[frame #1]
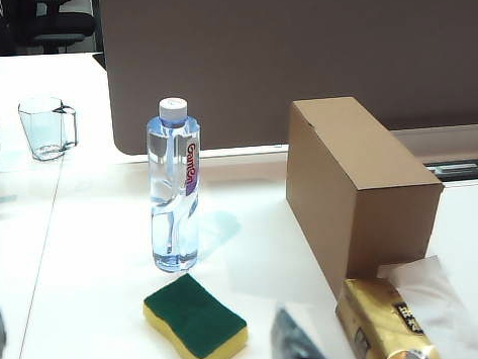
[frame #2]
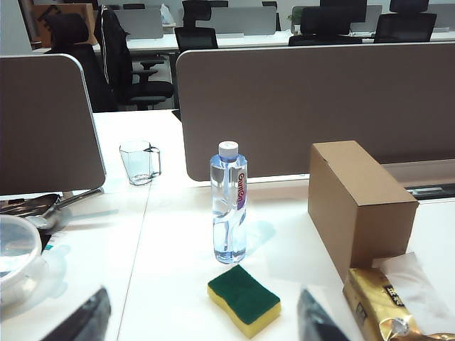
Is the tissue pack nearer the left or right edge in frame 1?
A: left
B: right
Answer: B: right
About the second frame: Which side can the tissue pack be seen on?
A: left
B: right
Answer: B: right
